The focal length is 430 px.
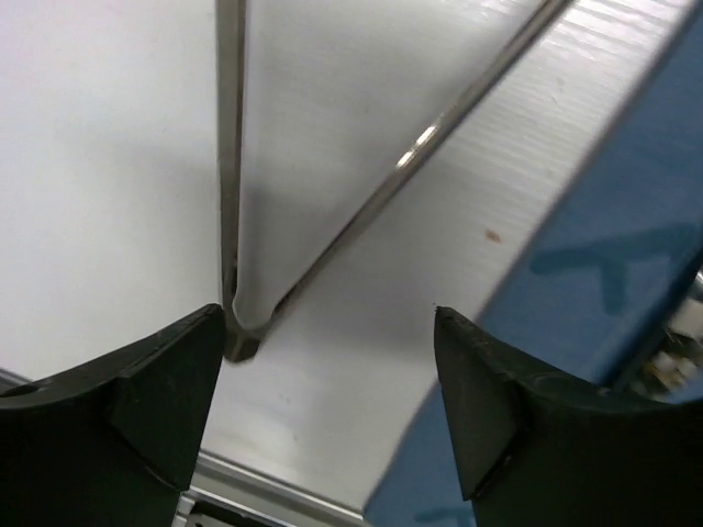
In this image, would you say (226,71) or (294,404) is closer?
(226,71)

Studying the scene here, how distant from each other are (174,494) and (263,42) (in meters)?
0.14

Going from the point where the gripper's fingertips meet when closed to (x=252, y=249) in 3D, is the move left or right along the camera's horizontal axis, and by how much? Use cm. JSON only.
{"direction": "left", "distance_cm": 3.5}

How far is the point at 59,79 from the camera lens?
168 millimetres

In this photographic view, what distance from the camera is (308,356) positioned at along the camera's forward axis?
0.709ft

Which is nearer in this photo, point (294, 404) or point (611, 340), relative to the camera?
point (611, 340)

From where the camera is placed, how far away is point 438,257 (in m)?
0.17

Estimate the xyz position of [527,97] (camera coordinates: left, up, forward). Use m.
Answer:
(-0.060, 0.055, 0.139)

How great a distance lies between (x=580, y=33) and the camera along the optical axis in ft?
0.42

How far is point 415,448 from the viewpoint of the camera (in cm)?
23.3

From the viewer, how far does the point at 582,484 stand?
0.197 feet

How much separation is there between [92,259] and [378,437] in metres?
0.17

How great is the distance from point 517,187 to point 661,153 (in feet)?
0.14

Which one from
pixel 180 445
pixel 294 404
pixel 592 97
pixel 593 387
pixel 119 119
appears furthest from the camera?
pixel 294 404

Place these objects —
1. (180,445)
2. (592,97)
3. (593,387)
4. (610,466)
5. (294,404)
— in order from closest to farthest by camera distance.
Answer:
(610,466) < (593,387) < (180,445) < (592,97) < (294,404)

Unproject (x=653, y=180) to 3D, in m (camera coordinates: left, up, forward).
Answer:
(-0.103, 0.029, 0.142)

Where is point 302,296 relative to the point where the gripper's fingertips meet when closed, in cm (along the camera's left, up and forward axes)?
(1.3, 0.3, 4.8)

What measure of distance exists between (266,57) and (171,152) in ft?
0.18

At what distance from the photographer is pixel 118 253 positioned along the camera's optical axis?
0.679ft

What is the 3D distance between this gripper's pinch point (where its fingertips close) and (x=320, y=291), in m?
0.05

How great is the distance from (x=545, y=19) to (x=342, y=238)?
3.97 inches

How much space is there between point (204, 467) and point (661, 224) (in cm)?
29.3

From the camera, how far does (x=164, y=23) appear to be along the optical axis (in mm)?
149

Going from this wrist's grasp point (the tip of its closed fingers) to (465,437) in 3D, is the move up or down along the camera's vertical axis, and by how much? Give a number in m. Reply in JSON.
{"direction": "down", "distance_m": 0.027}

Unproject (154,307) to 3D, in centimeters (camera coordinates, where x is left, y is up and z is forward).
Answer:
(9.7, -2.1, 22.1)

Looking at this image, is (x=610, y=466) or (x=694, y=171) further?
(x=694, y=171)

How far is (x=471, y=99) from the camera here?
0.14 metres
